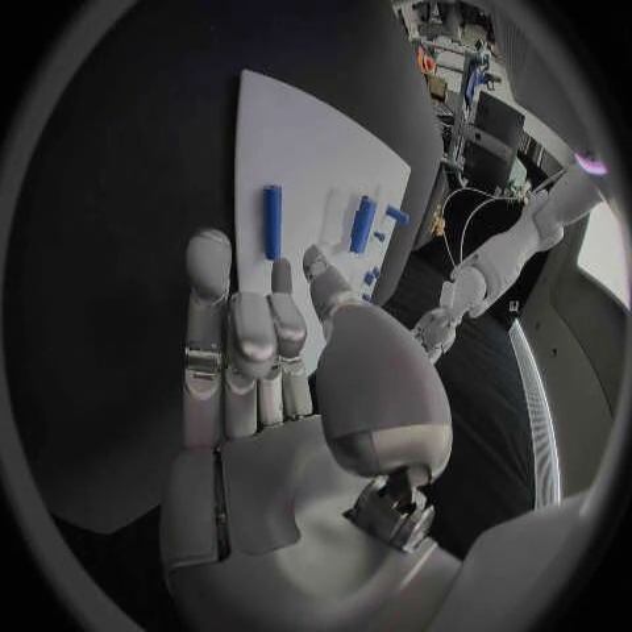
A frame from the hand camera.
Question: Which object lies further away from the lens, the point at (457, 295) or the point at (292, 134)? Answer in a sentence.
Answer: The point at (457, 295) sits farther back.

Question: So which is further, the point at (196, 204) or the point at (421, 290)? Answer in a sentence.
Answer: It's the point at (421, 290).

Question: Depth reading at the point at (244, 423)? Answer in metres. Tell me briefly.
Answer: Somewhere near 0.087 m.

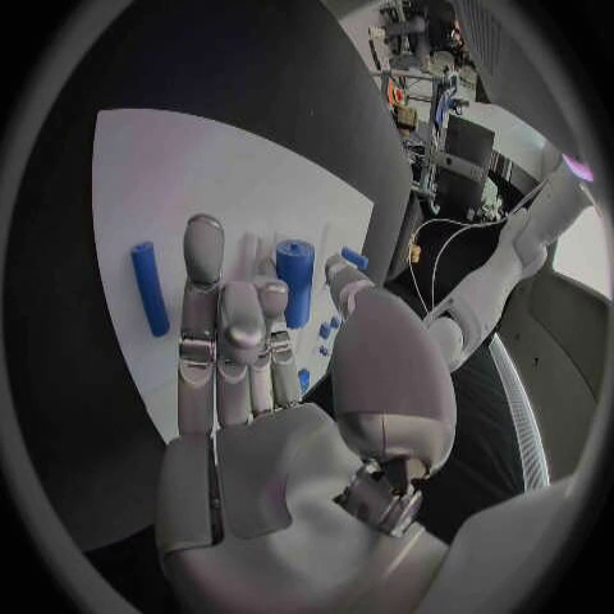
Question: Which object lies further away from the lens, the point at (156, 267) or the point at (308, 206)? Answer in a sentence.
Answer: The point at (308, 206) sits farther back.

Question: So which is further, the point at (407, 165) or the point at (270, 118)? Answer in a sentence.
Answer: It's the point at (407, 165).

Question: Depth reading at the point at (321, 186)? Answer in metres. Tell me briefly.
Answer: Somewhere near 0.179 m.

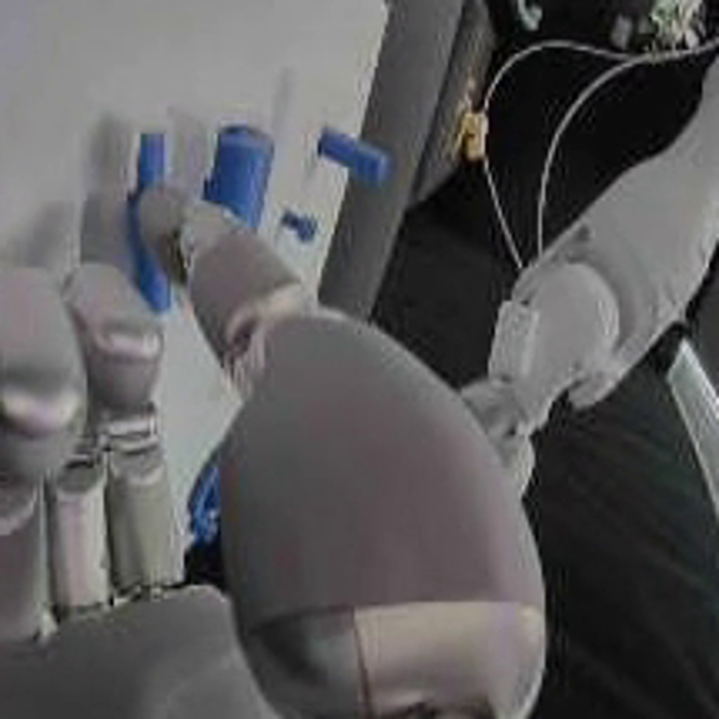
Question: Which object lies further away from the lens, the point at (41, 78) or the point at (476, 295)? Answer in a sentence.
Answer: The point at (476, 295) sits farther back.

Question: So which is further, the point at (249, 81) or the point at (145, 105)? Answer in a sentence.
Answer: It's the point at (249, 81).

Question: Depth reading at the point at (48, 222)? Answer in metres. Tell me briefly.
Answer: Somewhere near 0.112 m.

